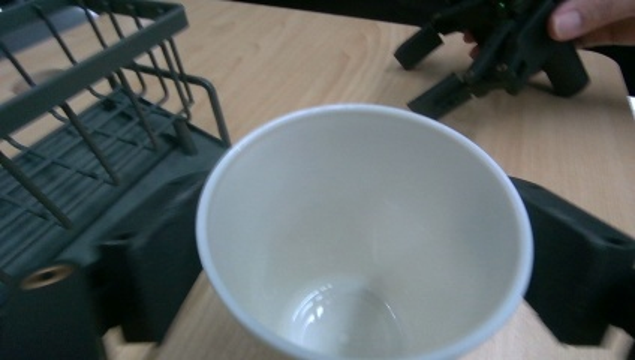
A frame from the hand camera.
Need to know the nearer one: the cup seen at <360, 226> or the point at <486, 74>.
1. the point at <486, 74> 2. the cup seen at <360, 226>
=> 2
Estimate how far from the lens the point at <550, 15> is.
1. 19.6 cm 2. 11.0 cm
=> 1
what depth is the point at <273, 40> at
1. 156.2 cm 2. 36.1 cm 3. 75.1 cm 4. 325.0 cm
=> 2
